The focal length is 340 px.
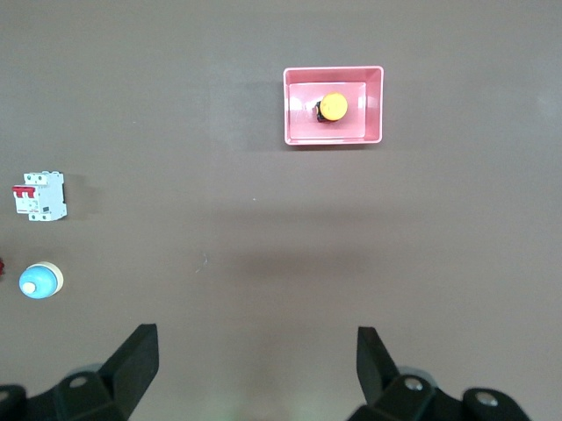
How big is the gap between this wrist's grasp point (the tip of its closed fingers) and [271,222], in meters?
0.435

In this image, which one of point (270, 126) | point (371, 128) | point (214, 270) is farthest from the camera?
point (214, 270)

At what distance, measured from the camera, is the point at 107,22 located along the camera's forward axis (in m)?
0.534

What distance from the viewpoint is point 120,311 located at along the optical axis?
0.626m

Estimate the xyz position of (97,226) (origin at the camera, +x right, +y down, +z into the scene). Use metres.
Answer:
(-0.329, 0.026, 0.596)

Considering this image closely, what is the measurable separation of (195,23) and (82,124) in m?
0.251

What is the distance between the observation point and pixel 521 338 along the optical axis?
2.103 ft

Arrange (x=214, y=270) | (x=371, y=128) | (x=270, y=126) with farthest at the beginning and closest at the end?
(x=214, y=270), (x=270, y=126), (x=371, y=128)

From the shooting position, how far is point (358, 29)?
539 millimetres

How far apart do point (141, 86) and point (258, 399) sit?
0.612m

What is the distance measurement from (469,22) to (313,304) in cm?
54.0

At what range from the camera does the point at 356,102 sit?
55.8 centimetres

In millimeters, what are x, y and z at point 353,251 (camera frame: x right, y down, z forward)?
(125, 70, 607)

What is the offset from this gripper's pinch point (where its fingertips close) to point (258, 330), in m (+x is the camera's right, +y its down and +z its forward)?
(-0.035, 0.162, 0.470)

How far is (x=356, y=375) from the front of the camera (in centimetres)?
65.2

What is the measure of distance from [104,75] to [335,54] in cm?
37.9

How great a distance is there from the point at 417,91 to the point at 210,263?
0.460 metres

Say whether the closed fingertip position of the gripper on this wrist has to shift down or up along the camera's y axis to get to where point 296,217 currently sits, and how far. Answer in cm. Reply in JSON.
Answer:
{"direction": "up", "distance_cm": 4.9}

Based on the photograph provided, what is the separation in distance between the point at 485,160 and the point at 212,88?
18.79 inches

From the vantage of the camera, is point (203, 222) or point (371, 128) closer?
point (371, 128)

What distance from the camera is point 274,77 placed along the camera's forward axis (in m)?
0.552

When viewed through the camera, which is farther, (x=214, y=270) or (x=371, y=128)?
(x=214, y=270)

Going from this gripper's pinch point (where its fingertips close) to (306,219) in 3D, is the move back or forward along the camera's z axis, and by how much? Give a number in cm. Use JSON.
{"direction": "forward", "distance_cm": 43.2}

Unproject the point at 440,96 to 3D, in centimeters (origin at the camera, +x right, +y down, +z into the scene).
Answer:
(26.0, -19.1, 55.9)

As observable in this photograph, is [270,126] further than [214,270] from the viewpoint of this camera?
No

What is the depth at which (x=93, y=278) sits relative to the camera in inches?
24.16

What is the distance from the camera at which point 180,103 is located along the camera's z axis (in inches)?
21.98
